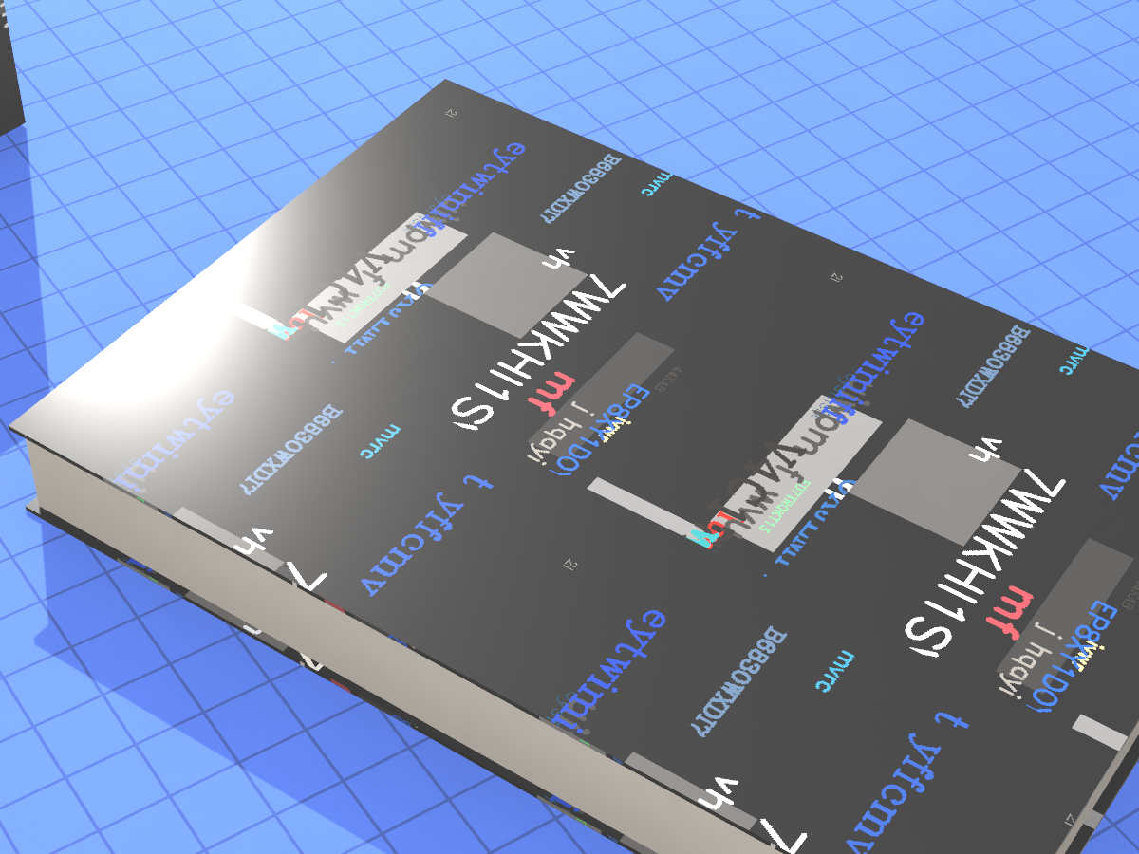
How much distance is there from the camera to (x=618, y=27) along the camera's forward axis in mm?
522

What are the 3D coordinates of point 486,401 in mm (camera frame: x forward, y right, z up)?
(397, -15, 4)

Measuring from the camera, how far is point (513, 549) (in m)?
0.371

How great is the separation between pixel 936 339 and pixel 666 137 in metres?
0.103

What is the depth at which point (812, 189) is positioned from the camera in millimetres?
479

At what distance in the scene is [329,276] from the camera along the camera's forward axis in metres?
0.421

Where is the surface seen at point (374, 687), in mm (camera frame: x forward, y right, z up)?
(373, -33, -44)

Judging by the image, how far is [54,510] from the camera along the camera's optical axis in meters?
0.402

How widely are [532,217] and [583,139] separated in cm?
2.8

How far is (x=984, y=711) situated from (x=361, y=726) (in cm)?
10.2

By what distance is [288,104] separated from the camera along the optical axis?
49.7 cm

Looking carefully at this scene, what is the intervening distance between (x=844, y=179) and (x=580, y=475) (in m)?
0.129

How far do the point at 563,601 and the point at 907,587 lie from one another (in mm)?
57

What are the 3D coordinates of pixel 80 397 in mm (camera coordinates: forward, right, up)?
(396, -87, 5)

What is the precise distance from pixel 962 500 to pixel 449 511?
0.289 ft

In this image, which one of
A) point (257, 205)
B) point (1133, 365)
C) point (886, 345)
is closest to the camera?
point (886, 345)

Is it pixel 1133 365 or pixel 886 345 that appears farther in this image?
pixel 1133 365

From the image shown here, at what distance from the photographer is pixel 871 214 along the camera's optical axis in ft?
1.551

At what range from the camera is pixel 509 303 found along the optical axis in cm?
41.7

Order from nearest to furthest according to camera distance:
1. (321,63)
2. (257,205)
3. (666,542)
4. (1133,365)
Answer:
(666,542) < (1133,365) < (257,205) < (321,63)

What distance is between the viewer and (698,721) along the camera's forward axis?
1.135 ft

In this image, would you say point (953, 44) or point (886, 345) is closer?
point (886, 345)

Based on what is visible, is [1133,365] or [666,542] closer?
[666,542]
